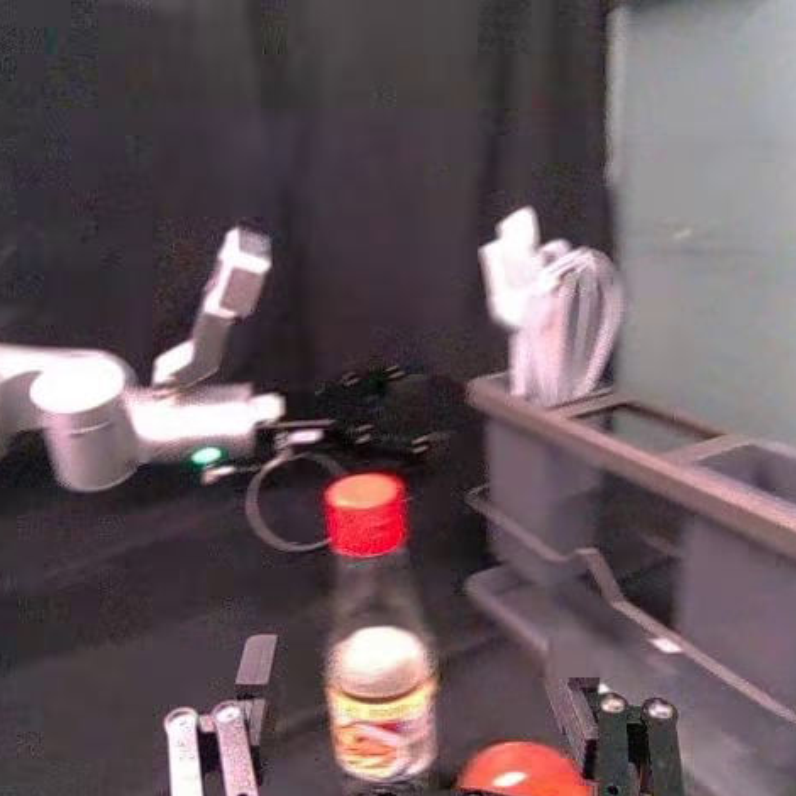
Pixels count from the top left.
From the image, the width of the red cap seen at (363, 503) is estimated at 32 mm.
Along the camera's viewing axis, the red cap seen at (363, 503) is 256 mm out.
